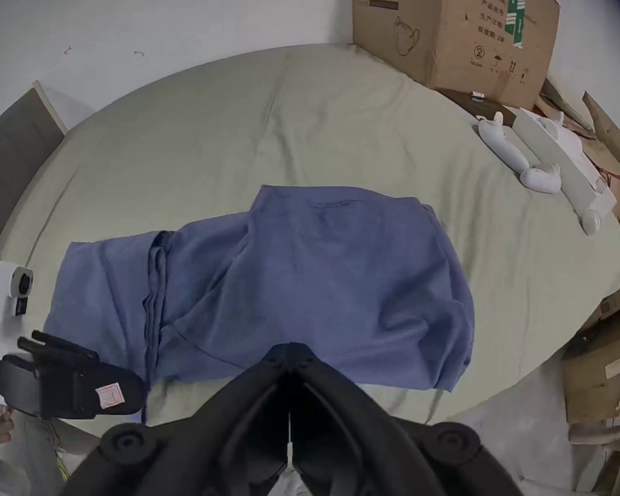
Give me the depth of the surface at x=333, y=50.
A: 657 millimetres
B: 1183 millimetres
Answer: A
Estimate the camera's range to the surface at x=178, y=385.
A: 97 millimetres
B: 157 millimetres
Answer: B
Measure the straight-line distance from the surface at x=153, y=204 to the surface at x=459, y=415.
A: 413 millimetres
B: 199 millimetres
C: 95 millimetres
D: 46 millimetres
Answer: A
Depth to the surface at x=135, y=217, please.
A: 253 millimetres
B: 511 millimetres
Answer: A
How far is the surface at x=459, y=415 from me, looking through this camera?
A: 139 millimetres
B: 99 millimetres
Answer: A
